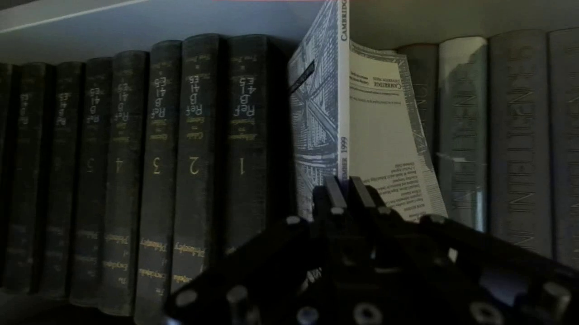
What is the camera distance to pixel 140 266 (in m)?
0.310

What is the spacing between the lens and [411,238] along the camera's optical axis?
10.1cm

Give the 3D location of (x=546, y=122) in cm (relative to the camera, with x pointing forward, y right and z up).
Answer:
(25.7, 21.7, 3.3)

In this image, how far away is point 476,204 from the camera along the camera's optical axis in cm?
26.8

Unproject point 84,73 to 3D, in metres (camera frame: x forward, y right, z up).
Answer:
(0.382, -0.247, 0.110)

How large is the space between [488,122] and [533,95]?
0.038m

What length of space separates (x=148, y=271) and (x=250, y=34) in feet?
0.825

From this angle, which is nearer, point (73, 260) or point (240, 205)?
point (240, 205)

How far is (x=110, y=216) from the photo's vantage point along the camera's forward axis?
0.338m

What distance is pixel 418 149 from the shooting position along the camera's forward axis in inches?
10.87

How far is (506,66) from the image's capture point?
0.878 ft

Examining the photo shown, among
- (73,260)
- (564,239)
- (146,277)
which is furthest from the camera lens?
(73,260)

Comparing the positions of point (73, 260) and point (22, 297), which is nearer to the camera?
point (73, 260)

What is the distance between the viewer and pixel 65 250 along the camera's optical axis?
1.188 feet

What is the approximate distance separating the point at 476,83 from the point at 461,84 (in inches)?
0.48

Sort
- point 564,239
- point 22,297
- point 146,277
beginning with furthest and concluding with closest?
point 22,297, point 146,277, point 564,239

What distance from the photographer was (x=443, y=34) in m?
0.281

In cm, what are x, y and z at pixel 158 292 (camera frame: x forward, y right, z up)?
(29.5, -12.0, -12.5)

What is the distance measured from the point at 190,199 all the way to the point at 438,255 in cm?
24.0

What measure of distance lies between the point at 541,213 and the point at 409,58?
0.175 meters

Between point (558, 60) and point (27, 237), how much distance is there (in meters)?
0.577

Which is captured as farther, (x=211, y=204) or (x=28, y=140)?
(x=28, y=140)

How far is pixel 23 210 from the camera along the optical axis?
1.240ft
